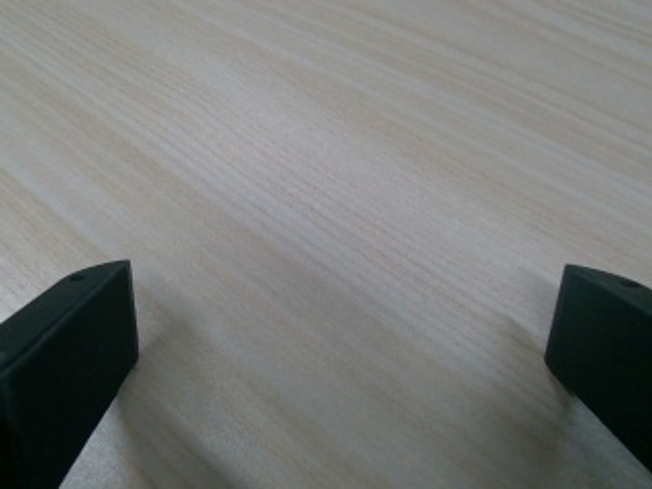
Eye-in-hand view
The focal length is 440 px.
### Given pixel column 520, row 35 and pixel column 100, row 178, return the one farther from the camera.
pixel column 520, row 35

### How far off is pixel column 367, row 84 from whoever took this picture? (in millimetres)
138

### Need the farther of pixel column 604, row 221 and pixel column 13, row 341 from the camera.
pixel column 604, row 221

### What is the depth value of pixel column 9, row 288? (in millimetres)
102

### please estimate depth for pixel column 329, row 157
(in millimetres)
124

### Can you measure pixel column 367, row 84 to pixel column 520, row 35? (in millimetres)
57

